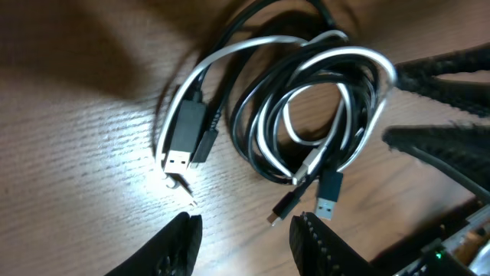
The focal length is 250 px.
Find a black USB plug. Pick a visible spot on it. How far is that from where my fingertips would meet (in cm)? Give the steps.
Where the fingertips would meet: at (244, 226), depth ≈ 9.5 cm
Black USB plug: at (331, 177), depth ≈ 17.0 cm
Forward = object depth - fingertip depth = 17.0 - 9.5 = 7.5 cm
Right of the fingertips ≈ 5.9 cm
Down from the fingertips ≈ -0.7 cm
Total distance = √(forward² + right² + down²) = √(7.5² + 5.9² + (-0.7)²) = 9.6 cm
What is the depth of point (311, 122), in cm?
17.4
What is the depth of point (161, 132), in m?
0.121
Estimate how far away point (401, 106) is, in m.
0.214
